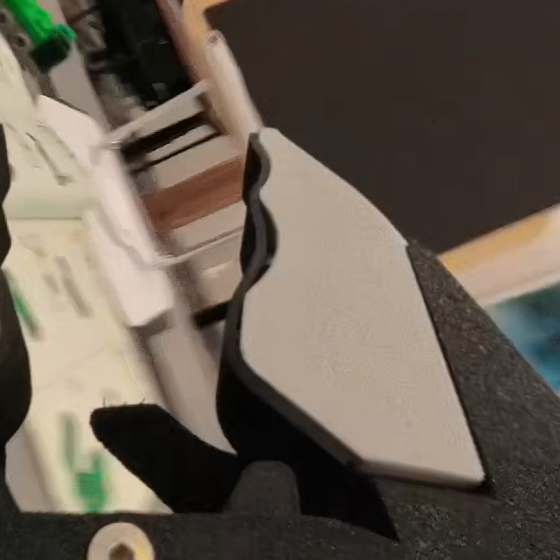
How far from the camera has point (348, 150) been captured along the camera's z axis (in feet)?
1.687

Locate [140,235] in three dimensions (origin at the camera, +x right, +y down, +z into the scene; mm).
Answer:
(-151, -49, 593)

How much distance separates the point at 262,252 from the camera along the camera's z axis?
0.308 feet

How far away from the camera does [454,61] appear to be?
0.542 metres

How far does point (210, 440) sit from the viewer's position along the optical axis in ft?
1.905

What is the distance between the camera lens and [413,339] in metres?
0.085

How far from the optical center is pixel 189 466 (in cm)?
13.9

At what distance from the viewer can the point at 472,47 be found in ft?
1.794

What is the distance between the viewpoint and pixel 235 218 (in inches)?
156.18

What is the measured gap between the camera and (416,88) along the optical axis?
53.2cm
